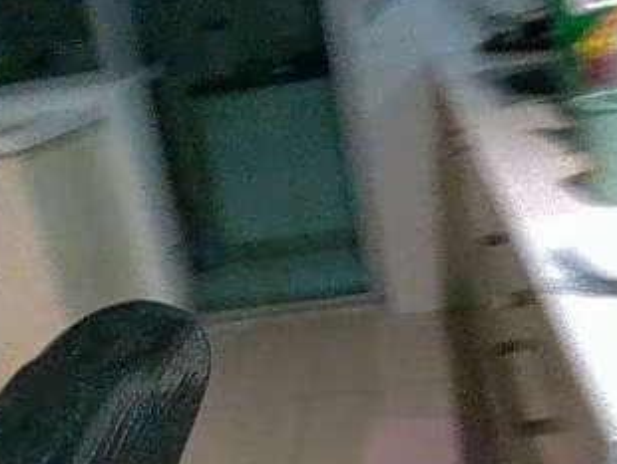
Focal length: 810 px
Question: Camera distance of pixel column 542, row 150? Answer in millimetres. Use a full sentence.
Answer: Pixel column 542, row 150 is at a depth of 824mm.

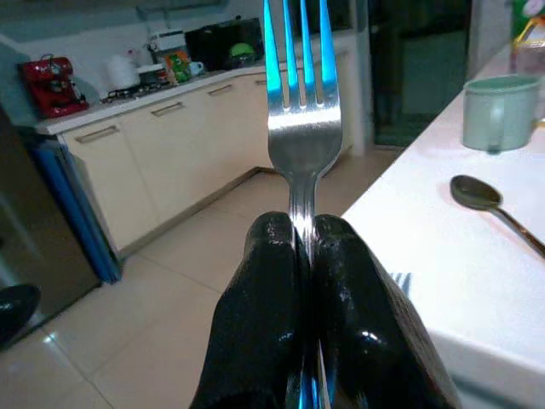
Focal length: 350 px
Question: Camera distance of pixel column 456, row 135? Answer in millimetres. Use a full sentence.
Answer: Pixel column 456, row 135 is at a depth of 501mm.

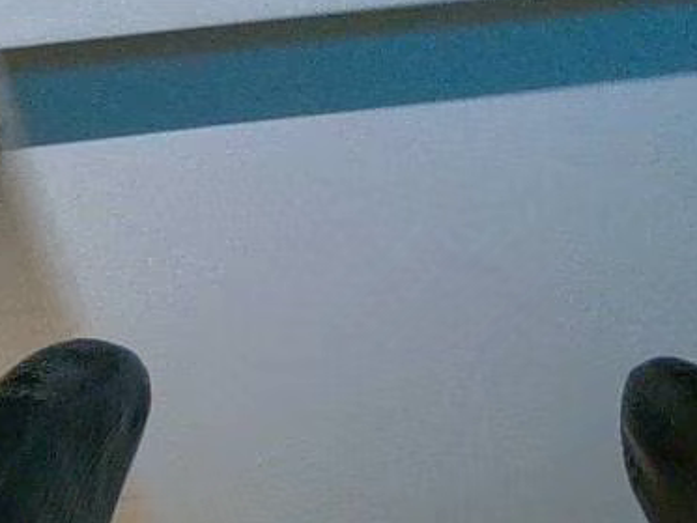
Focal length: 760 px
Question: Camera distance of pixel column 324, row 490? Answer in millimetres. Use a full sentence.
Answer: Pixel column 324, row 490 is at a depth of 439mm.

